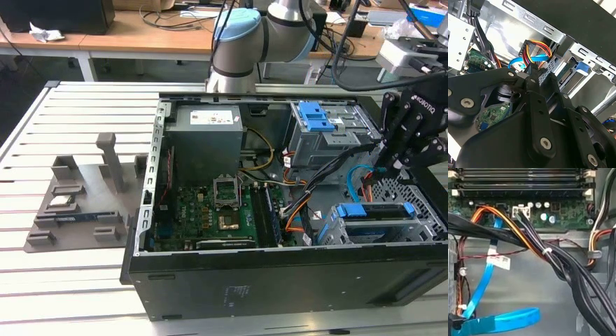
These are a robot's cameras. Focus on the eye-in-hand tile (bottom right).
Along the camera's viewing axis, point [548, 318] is 347 mm out.
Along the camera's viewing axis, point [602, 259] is 305 mm out.
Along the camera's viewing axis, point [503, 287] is 342 mm out.
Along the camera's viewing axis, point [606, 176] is 355 mm out.
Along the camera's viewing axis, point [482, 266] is 336 mm out.
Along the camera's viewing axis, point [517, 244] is 279 mm out.
